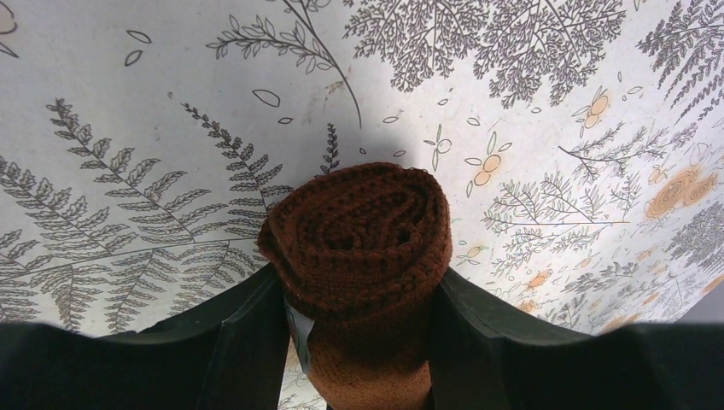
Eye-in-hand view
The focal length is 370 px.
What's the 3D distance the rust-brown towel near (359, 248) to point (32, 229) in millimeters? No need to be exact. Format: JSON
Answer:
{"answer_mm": 93}
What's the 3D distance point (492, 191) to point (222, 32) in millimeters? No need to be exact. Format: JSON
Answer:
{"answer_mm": 135}
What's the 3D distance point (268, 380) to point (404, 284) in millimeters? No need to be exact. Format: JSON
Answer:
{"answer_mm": 46}
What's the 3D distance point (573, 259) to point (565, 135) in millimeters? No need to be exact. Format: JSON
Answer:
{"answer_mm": 128}
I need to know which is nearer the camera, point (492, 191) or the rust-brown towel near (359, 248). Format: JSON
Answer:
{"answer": "rust-brown towel near (359, 248)"}
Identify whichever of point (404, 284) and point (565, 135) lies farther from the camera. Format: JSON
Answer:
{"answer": "point (565, 135)"}
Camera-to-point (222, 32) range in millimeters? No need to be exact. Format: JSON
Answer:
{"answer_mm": 93}
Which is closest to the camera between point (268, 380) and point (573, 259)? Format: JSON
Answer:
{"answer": "point (268, 380)"}
